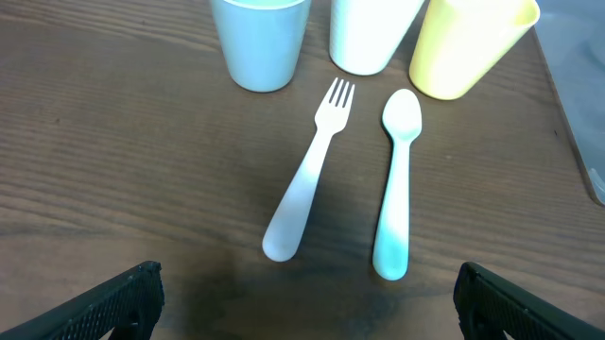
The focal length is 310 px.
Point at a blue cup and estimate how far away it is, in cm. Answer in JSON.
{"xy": [259, 28], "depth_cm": 19.9}
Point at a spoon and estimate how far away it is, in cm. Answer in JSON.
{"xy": [402, 116], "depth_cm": 25.3}
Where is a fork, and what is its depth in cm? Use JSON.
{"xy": [282, 237], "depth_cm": 19.4}
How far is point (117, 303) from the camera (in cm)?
7.6
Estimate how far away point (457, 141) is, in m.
0.258
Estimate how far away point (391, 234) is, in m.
0.200
